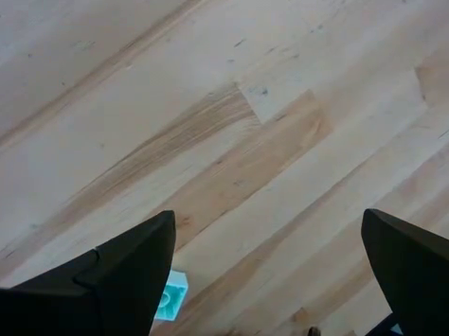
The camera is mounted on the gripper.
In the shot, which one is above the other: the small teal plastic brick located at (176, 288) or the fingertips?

The fingertips.

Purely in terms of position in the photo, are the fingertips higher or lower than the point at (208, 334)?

Higher.

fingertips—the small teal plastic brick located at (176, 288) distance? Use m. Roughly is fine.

0.16 metres.

